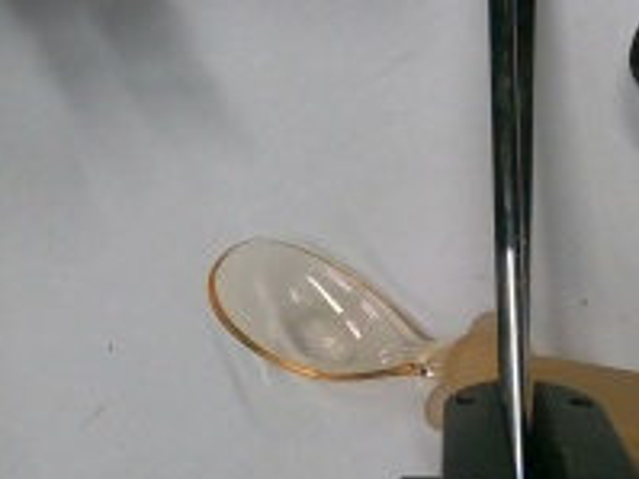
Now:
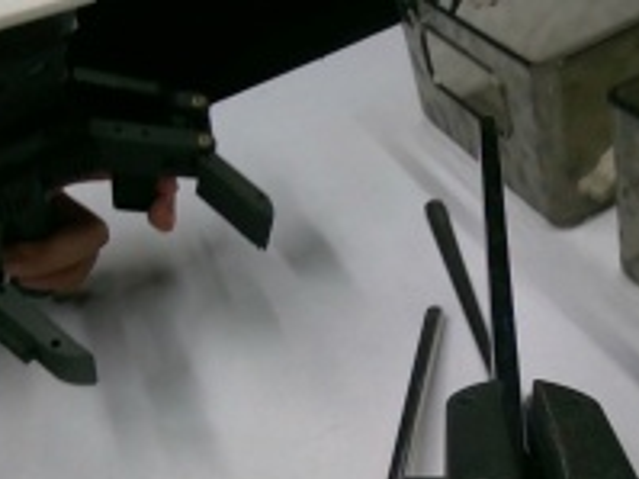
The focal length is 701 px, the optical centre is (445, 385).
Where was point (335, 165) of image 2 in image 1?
out of view
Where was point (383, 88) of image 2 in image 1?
out of view
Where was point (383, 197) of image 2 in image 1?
out of view
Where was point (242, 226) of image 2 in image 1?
out of view
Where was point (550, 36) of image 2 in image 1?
out of view
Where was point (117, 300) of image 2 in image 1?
out of view
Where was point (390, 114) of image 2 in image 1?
out of view
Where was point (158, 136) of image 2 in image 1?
out of view
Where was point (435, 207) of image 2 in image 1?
out of view
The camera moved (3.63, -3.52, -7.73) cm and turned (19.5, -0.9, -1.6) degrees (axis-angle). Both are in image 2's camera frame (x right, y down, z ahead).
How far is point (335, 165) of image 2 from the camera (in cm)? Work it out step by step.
Match in image 1: out of view, so can't triangulate
Estimated depth ≈ 39.9 cm
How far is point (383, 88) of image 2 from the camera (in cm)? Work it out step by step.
Match in image 1: out of view, so can't triangulate
Estimated depth ≈ 44.7 cm
